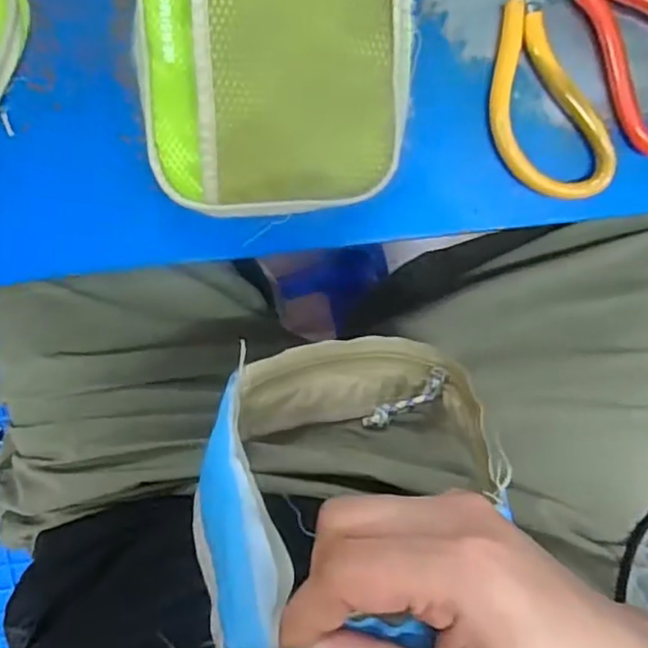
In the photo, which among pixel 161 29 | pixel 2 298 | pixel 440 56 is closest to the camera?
pixel 161 29

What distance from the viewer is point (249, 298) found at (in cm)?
45.8

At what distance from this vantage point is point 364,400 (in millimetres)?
420

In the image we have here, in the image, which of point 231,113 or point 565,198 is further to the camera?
point 565,198

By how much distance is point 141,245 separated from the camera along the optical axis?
35.0 cm

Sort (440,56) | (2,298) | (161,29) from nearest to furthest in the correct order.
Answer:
(161,29) → (440,56) → (2,298)

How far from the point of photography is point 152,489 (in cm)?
37.7

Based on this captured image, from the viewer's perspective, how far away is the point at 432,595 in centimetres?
22.0

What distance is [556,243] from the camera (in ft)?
1.530

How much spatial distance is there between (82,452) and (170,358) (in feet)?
0.271

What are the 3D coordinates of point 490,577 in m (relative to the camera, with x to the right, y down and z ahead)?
(0.053, 0.082, 0.218)

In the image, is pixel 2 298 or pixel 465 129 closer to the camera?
pixel 465 129

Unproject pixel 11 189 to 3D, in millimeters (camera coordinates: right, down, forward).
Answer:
(-175, -75, 326)

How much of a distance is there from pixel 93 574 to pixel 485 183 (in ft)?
1.048

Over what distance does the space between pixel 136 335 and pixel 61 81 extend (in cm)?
17.1

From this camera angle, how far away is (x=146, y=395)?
1.348 feet

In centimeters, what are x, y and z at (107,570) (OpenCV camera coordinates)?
(-12.9, 14.5, 36.5)

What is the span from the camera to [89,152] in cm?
32.7

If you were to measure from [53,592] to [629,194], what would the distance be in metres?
0.406

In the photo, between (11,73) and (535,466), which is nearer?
(11,73)

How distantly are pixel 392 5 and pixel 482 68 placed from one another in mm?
61

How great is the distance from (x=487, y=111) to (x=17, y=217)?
266mm

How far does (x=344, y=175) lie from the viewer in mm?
334
